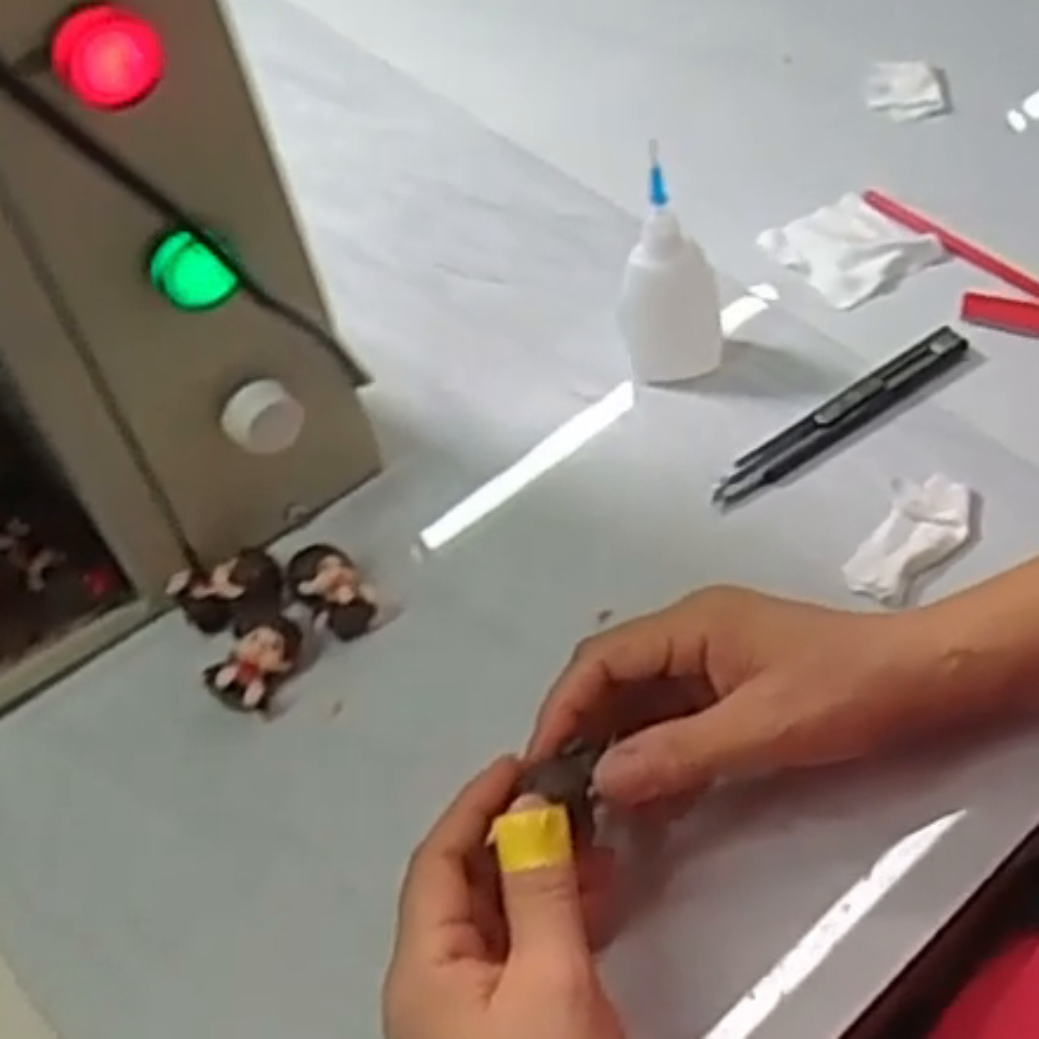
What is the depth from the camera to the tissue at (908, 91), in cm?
74.3
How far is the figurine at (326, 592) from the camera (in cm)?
53.3
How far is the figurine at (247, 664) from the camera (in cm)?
51.2
